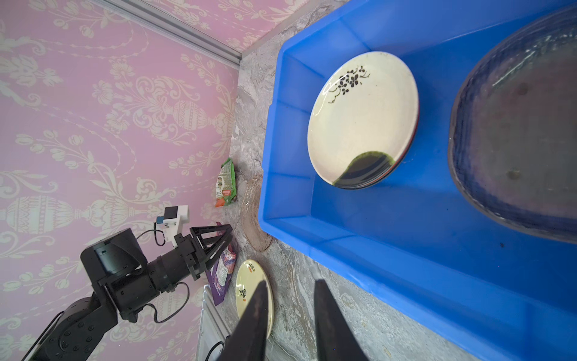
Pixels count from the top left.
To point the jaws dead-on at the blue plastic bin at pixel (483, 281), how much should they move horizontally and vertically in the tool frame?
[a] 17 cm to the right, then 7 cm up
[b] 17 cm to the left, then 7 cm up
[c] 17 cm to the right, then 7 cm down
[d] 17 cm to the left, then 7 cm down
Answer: [c]
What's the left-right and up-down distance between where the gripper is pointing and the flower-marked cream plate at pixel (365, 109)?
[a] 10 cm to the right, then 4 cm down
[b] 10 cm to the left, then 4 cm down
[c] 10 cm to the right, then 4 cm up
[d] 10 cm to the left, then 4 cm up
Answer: [c]
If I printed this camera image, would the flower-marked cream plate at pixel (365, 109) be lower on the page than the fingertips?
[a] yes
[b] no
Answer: [b]
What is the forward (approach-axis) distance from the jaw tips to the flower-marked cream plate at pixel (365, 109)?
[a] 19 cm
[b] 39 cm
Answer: [a]
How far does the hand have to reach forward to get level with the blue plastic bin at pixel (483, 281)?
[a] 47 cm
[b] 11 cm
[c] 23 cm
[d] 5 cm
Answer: [d]
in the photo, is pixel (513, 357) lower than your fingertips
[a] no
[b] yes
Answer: [b]
